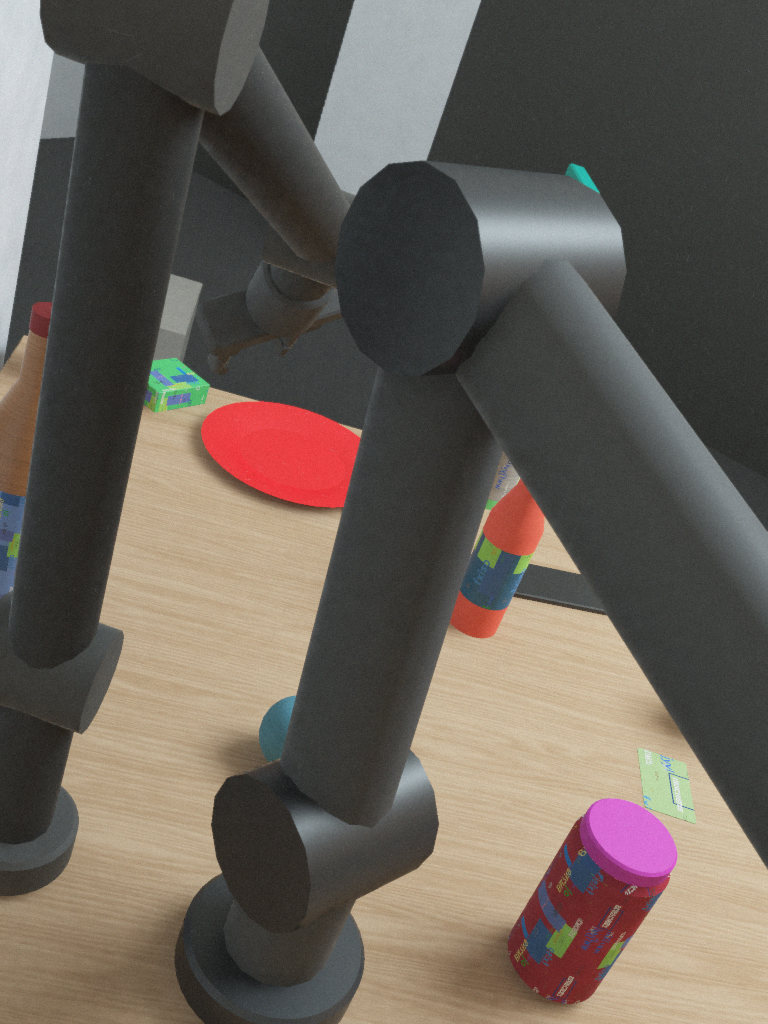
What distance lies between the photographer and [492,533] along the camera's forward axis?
3.818ft

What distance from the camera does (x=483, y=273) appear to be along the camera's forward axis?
1.614ft

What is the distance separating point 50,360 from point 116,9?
0.603ft

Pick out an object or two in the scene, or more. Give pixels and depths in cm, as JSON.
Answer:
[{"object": "plate", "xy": [283, 451], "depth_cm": 141.6}, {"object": "box", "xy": [174, 386], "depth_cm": 141.2}]

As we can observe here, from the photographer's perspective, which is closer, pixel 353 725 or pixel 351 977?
pixel 353 725

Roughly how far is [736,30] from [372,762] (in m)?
3.916

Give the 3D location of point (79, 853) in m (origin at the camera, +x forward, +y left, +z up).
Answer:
(0.829, 0.226, -0.253)

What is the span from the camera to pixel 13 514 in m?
0.923

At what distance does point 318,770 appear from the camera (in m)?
0.661

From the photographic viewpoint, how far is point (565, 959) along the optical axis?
825 mm

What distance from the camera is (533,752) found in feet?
3.578

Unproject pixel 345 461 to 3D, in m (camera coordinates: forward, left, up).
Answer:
(1.443, 0.050, 0.065)

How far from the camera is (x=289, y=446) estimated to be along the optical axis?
1432mm

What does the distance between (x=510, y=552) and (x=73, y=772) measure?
1.622 feet

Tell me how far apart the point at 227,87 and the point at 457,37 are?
13.123ft

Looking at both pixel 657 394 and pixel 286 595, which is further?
pixel 286 595

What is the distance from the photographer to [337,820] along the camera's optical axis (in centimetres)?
67.1

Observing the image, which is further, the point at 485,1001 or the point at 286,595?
the point at 286,595
